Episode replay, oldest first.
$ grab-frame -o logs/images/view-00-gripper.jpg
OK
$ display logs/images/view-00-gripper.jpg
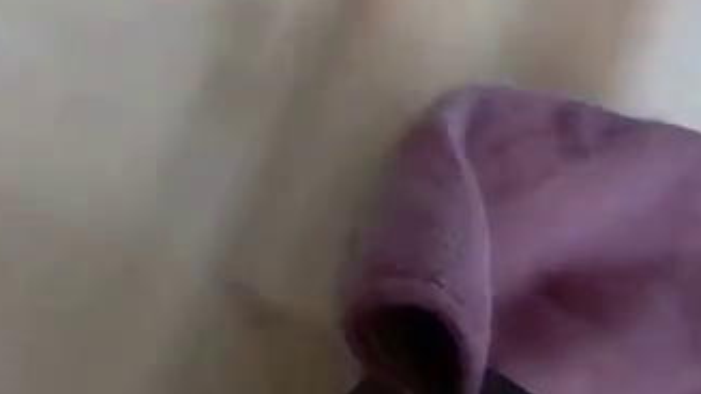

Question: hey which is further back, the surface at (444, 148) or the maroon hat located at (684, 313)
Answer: the maroon hat located at (684, 313)

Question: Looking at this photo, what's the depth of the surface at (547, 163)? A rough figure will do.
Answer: Depth: 16 cm.

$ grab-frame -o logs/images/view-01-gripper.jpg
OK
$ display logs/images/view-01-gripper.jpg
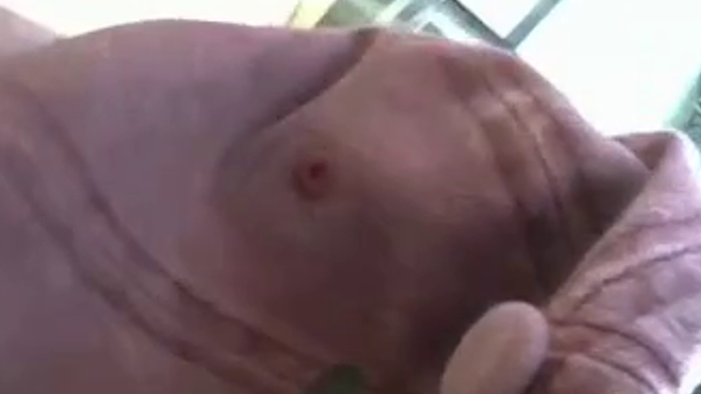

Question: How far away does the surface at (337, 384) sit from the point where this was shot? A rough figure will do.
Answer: It's about 9 cm away.

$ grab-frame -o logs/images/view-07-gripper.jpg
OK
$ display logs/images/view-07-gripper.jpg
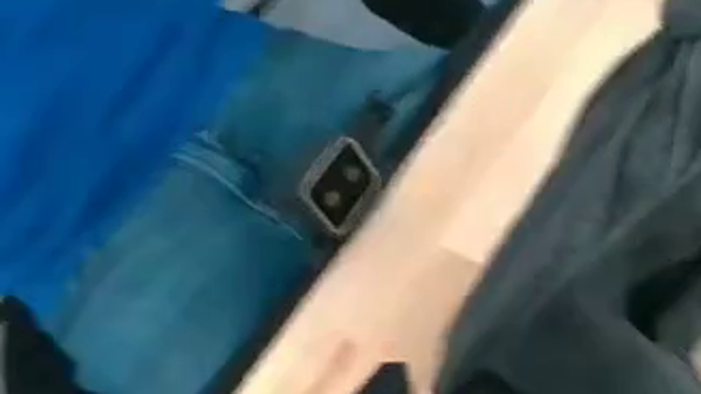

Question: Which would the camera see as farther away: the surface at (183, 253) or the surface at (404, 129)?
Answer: The surface at (183, 253) is more distant.

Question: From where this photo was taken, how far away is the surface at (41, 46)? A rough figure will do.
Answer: Close to 60 cm.

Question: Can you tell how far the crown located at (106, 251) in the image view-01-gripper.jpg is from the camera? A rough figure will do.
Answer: I'd say 11 cm.

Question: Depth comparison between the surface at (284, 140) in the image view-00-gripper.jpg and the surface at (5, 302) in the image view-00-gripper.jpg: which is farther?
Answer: The surface at (284, 140) in the image view-00-gripper.jpg, it's more distant.

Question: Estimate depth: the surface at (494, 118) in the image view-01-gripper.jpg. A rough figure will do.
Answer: 11 cm, roughly.

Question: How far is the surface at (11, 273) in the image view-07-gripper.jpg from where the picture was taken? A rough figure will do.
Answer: It's about 63 cm away.

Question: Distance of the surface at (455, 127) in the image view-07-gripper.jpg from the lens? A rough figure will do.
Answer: Estimated at 43 cm.

